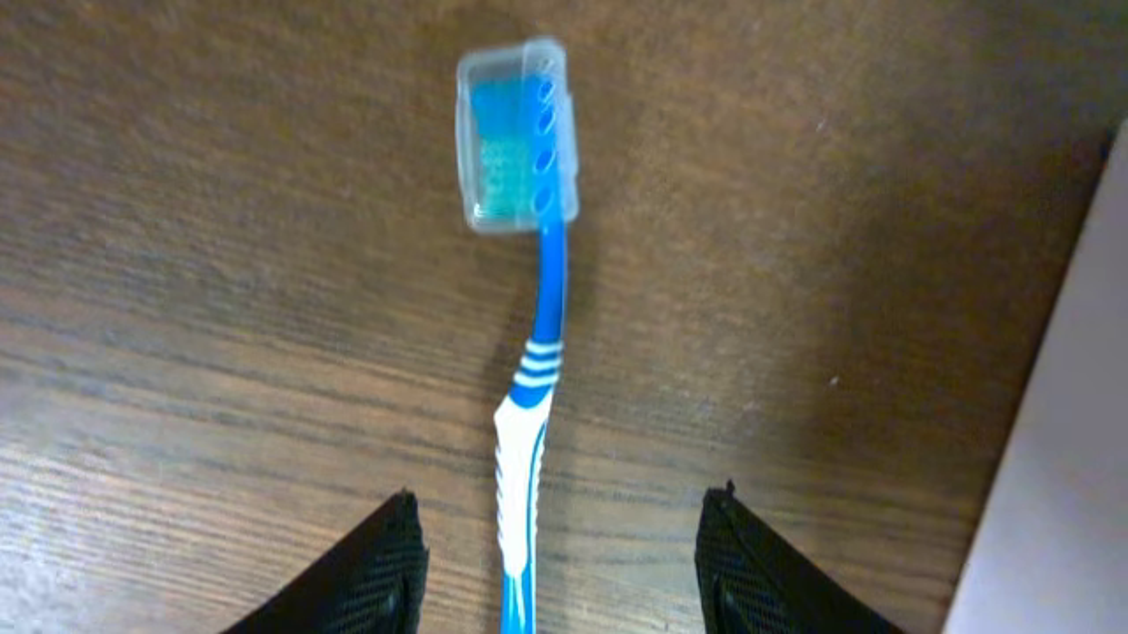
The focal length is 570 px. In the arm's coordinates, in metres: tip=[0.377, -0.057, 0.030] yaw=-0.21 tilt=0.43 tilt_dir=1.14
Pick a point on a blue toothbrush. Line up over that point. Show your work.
Blue toothbrush: pixel (526, 439)
Spot straight below the gripper: (544, 457)
Offset right in the picture ≈ -0.004 m
Offset up in the picture ≈ 0.005 m
Picture right, in the arm's axes = (cos(yaw), sin(yaw)) = (cos(-0.21), sin(-0.21)) = (0.978, -0.208)
Picture up, in the arm's axes = (-sin(yaw), cos(yaw)) = (0.208, 0.978)
Move = offset right × picture right + offset up × picture up = -0.004 × (0.978, -0.208) + 0.005 × (0.208, 0.978) = (-0.003, 0.006) m
Goal = tip + move = (0.377, -0.057) + (-0.003, 0.006) = (0.374, -0.051) m
Distance to move = √((-0.003)² + 0.006²) = 0.007 m
Already lined up (within 0.02 m)? 0.007 < 0.02, so yes
